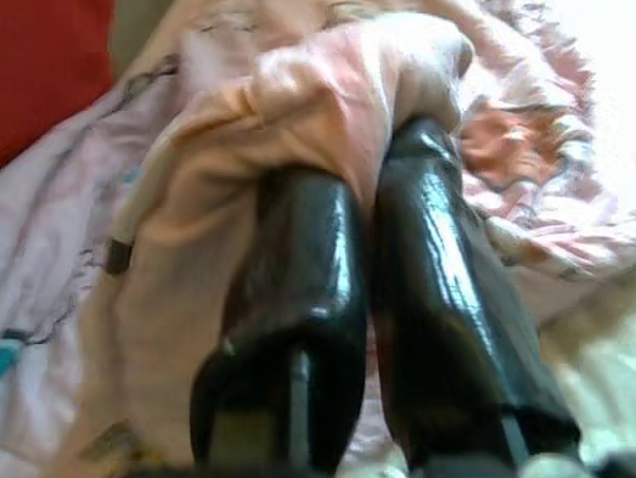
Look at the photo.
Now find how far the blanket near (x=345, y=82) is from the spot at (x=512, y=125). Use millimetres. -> ~584 mm
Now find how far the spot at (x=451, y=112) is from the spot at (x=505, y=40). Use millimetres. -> ~738 mm
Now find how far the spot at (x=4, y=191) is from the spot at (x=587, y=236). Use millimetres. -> ~565 mm
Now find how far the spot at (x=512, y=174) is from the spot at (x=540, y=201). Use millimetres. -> ~60 mm
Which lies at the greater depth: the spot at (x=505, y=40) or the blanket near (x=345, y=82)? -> The spot at (x=505, y=40)
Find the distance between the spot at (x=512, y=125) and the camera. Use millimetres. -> ~594 mm
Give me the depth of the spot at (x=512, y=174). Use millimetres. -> ~536 mm
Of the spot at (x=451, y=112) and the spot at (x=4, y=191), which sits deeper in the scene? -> The spot at (x=4, y=191)
